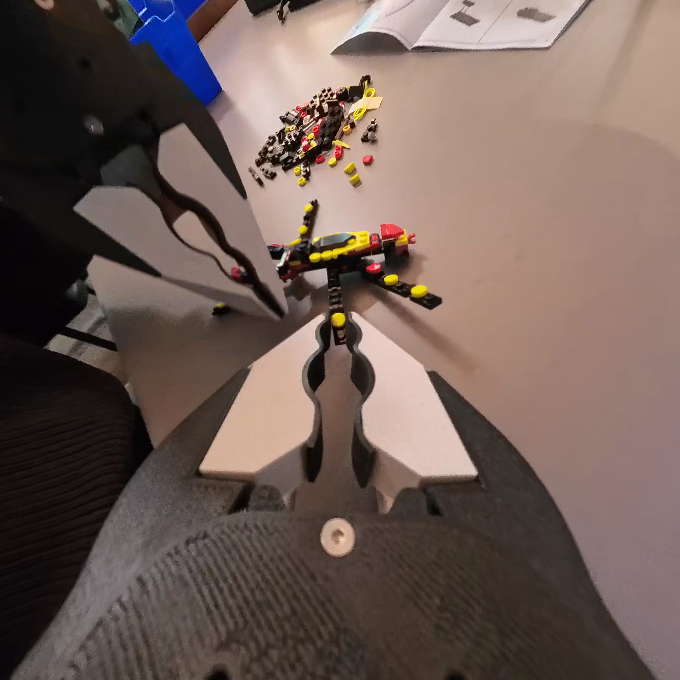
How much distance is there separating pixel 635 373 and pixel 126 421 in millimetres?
333

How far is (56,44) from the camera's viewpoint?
0.11 m

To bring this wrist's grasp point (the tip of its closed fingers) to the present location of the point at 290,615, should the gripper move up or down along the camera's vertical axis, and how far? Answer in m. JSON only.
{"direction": "down", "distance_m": 0.054}

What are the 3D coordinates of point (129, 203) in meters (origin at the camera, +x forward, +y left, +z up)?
(0.129, 0.095, 0.062)

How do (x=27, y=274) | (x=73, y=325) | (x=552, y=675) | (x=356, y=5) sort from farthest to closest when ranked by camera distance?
1. (x=73, y=325)
2. (x=356, y=5)
3. (x=27, y=274)
4. (x=552, y=675)

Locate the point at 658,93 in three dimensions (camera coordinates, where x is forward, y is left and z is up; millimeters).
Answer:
(172, -192, 148)

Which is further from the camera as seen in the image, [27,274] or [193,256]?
[27,274]

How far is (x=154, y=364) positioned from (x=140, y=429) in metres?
0.06

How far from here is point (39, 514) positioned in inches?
6.70

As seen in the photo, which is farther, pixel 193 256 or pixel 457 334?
pixel 457 334

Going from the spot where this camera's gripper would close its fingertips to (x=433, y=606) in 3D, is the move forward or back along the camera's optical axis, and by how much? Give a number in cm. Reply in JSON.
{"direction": "back", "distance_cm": 11.0}

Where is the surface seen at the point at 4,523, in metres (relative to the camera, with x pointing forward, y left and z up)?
(0.162, 0.191, -0.104)

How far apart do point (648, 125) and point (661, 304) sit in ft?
0.39

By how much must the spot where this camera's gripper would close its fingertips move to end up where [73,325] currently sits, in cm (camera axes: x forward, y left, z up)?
(170.4, 173.2, 7.9)

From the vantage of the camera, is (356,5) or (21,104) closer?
(21,104)

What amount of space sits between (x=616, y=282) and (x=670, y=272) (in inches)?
0.79

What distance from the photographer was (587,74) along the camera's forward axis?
0.645 ft

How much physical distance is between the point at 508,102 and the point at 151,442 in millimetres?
388

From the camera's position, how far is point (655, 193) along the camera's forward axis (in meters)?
0.15

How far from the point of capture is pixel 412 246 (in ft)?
0.66

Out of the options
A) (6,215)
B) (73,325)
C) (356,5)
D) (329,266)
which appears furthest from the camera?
(73,325)

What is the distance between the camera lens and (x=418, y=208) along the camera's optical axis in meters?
0.21

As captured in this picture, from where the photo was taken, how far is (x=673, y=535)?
105 millimetres

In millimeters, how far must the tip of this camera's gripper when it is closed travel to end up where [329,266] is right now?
54

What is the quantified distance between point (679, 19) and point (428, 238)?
0.21 meters

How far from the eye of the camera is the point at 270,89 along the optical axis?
39.2 cm

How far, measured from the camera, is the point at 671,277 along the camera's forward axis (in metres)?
0.14
